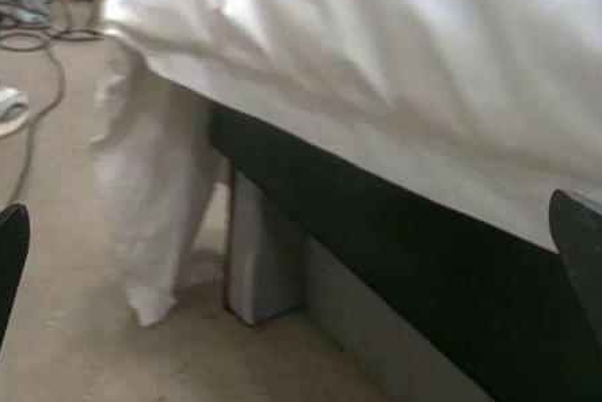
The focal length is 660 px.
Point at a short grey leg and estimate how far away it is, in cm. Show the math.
Pixel: (262, 253)
Edges: (225, 248), (304, 248)
Size in the image = 304 − 225 = 79 px
Actual size ≈ 10.8 cm
Depth = focal length × actual size ÷ size in the image = 660 × 10.8 ÷ 79 = 90.2 cm
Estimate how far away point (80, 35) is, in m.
1.936
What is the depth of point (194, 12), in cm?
66.1
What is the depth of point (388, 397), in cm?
79.5
